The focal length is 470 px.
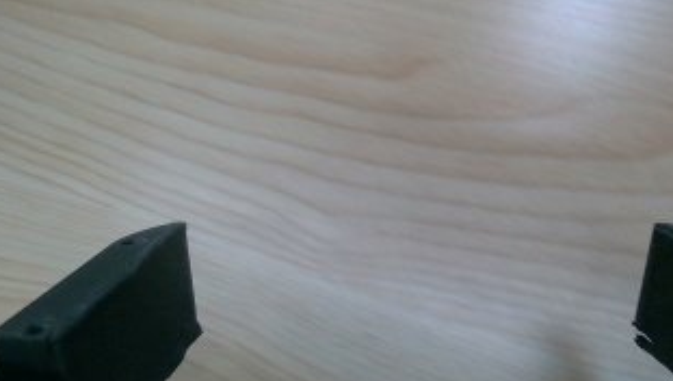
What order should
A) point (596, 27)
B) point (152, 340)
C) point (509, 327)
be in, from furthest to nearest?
point (596, 27) → point (509, 327) → point (152, 340)

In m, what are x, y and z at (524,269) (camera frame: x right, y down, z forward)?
(0.050, 0.021, 0.120)

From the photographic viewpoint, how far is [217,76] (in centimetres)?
17.0

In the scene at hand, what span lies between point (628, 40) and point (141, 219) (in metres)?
0.17

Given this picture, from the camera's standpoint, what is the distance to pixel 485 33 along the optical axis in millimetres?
166

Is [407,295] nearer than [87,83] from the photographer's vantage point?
Yes

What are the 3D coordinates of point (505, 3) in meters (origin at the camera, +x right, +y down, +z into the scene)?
(0.063, -0.070, 0.172)

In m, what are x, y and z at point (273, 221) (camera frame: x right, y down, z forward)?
(-0.018, 0.009, 0.137)

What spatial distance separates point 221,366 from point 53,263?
0.06 meters

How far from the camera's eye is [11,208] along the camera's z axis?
0.15 meters

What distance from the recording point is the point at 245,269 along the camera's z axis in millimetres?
130

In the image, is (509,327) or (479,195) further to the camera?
(479,195)

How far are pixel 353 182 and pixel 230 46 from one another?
0.249 feet

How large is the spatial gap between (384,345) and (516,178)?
0.06m

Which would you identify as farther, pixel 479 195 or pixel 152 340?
pixel 479 195

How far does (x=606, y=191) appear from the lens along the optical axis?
0.13m

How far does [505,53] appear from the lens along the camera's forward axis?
160mm

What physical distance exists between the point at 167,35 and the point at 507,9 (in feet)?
0.42

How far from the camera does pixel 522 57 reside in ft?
0.52

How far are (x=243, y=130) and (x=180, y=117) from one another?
0.075ft

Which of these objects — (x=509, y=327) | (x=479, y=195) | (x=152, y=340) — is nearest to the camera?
(x=152, y=340)

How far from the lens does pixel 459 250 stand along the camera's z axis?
125 mm

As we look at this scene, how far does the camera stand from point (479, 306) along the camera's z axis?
0.382ft
